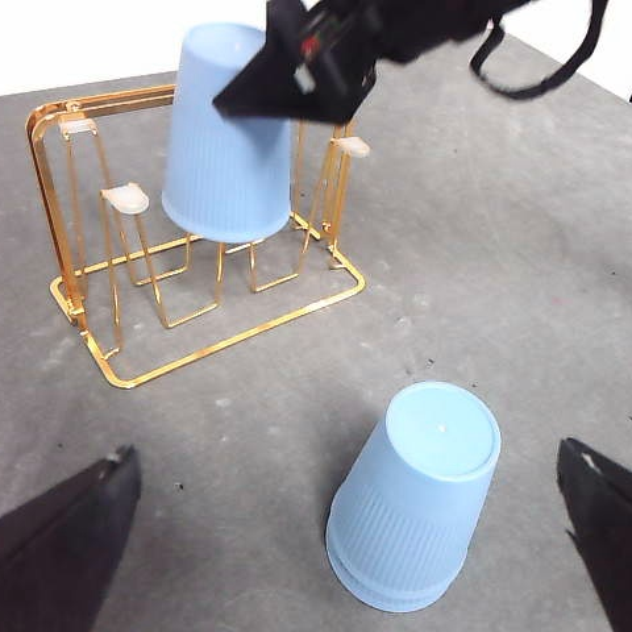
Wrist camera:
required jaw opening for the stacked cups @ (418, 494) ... 7.4 cm
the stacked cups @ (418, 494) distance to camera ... 27.9 cm
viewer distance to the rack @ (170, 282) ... 50.0 cm
